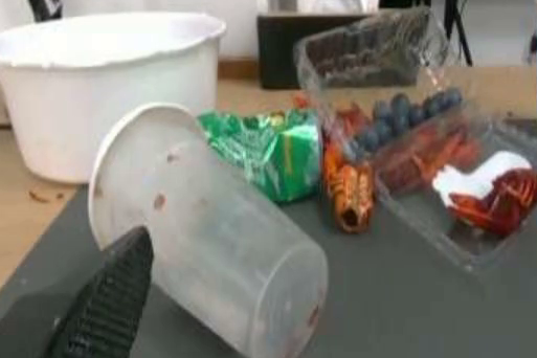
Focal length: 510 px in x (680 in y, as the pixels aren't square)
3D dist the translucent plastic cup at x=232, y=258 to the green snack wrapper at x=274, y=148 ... 16.4cm
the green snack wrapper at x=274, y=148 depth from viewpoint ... 41.6cm
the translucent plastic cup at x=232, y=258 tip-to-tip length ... 15.1cm
